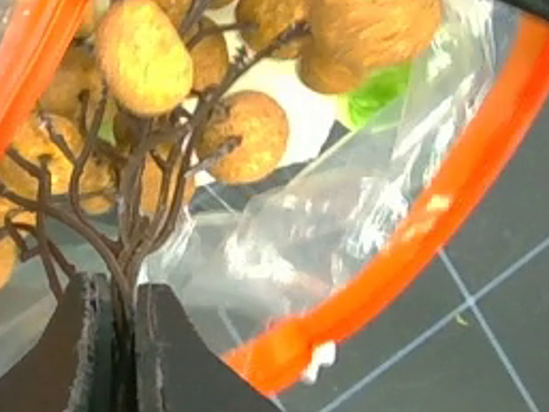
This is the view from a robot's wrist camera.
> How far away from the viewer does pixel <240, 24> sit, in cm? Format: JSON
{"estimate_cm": 18.5}
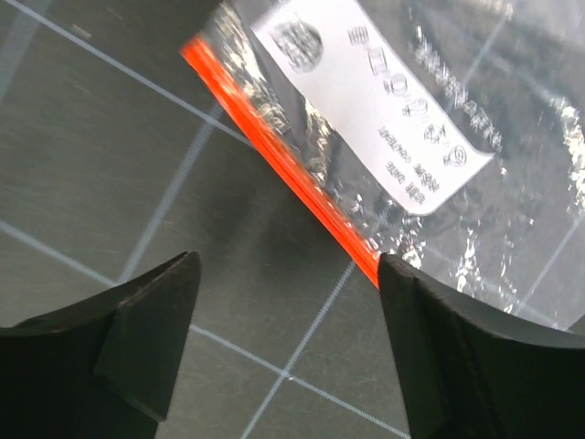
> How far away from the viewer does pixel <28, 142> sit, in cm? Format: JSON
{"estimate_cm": 18.8}
